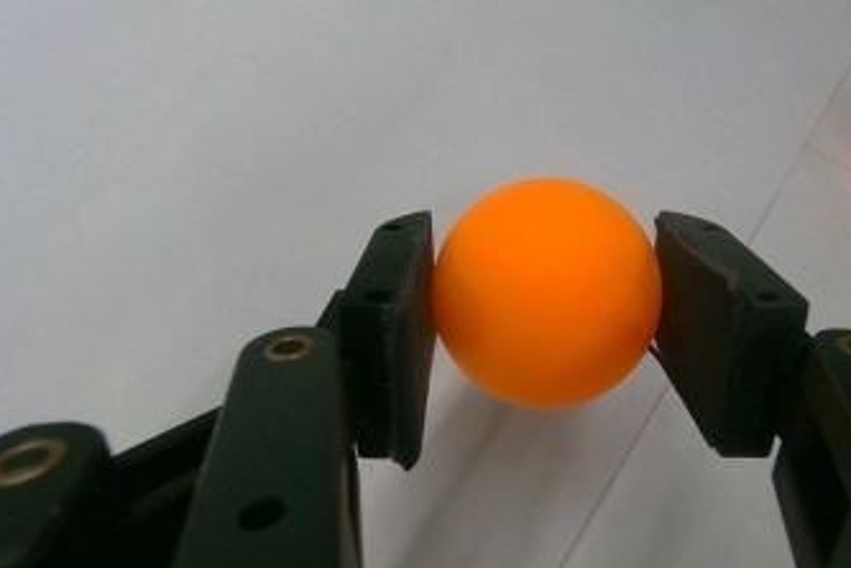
Question: Is the orange ball near <548, 292> small enough across to fit a 0.02 m opening? Answer yes or no.
Answer: No.

Question: Estimate depth: the orange ball near <548, 292>.
Answer: Relative to the camera, the orange ball near <548, 292> sits at a depth of 0.083 m.

